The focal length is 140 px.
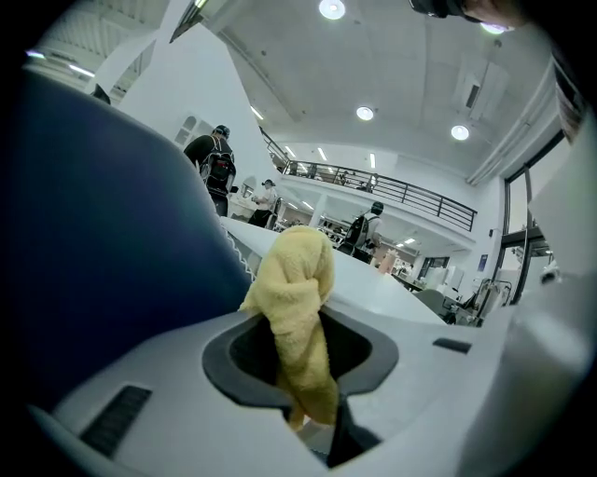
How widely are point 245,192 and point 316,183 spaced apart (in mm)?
3133

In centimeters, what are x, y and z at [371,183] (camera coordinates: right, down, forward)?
(289.0, -205.7, 494.7)

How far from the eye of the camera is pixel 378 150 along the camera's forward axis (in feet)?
16.119

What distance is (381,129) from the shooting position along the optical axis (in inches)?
168.48

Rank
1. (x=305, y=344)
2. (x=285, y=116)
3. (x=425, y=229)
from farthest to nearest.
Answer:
(x=285, y=116) → (x=425, y=229) → (x=305, y=344)

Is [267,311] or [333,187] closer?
[267,311]

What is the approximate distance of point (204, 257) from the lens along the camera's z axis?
9.4 cm

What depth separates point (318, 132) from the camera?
228.39 inches

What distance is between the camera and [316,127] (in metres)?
5.645

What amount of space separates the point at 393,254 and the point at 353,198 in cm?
454.3

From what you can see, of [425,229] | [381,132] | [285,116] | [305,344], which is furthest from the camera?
[285,116]

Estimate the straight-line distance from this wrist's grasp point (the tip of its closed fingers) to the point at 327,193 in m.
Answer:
5.652

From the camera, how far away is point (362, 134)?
484.2cm

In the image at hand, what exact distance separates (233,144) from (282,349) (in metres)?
3.524

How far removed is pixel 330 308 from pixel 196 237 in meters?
0.107

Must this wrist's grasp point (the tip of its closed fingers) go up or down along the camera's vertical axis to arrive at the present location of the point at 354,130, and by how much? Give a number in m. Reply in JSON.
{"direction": "up", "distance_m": 4.501}

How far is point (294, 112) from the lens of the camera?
542.2 centimetres

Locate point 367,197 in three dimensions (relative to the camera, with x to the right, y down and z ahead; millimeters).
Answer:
(2439, -1359, 4571)

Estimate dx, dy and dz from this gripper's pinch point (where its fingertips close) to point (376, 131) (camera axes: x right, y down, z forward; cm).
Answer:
(314.9, -423.1, 434.5)

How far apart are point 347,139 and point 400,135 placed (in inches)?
87.73

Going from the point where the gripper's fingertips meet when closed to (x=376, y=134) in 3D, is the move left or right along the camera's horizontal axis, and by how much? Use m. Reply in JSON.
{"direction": "right", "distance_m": 3.172}

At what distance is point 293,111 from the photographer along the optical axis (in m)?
5.378

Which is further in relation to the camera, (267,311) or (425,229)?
(425,229)

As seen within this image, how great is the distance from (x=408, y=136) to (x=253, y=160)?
570.9 cm

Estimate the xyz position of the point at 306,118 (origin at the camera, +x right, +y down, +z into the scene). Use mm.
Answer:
(411, -5532, 5517)

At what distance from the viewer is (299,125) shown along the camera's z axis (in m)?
5.964
